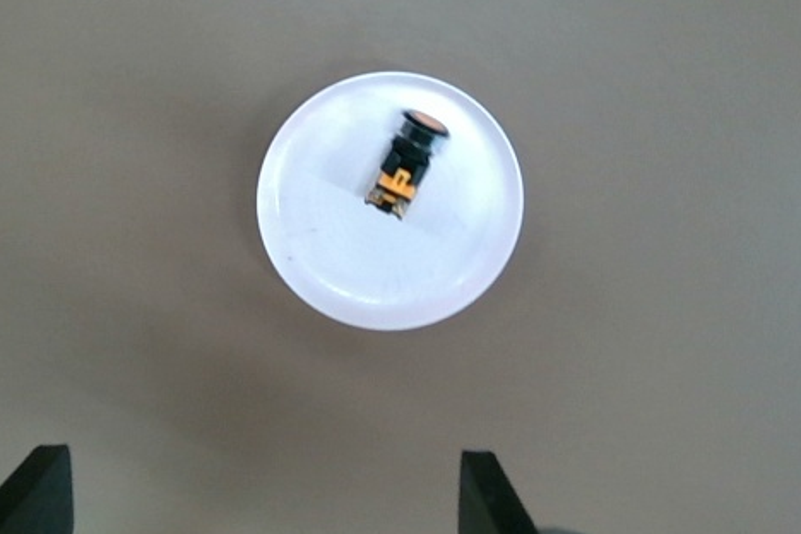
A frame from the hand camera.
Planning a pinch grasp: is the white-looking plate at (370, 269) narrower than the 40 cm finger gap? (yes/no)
Yes
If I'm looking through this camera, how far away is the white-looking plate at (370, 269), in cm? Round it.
49 cm
